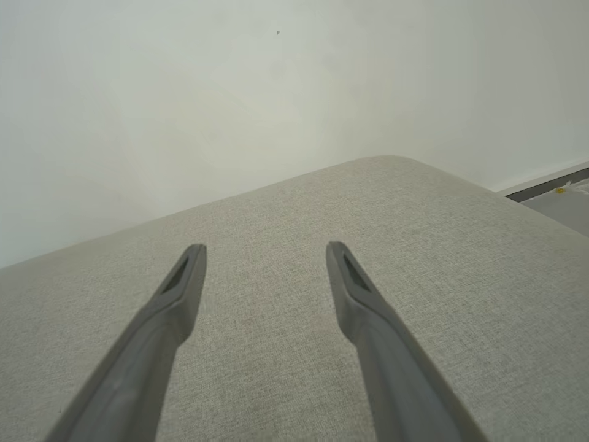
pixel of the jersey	Not visible
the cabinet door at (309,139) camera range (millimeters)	No cabinet door visible
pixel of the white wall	(253,92)
